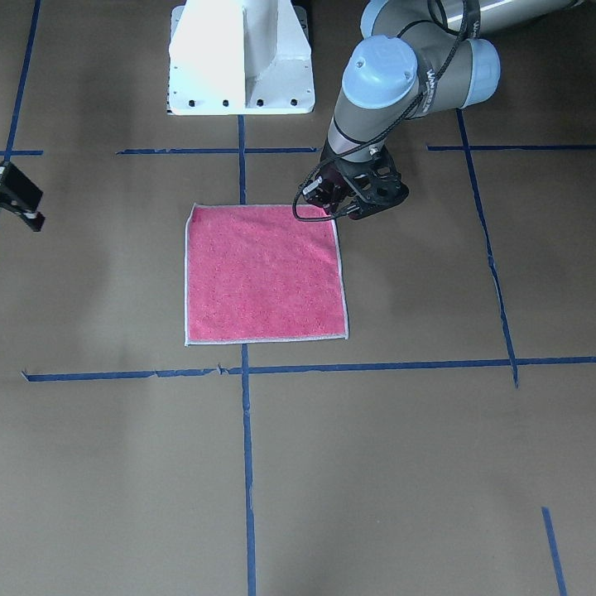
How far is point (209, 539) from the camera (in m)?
0.743
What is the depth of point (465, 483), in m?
0.781
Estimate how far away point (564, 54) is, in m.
1.128
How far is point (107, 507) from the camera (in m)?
0.754
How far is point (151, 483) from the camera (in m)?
0.767
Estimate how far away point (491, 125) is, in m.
1.051
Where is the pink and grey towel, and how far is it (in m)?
(253, 273), 0.894 m
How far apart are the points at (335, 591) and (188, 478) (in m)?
0.238
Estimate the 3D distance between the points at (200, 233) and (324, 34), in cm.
50.5
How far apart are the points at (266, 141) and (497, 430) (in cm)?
60.5
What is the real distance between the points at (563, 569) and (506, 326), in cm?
34.0
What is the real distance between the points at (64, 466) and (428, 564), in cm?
49.8
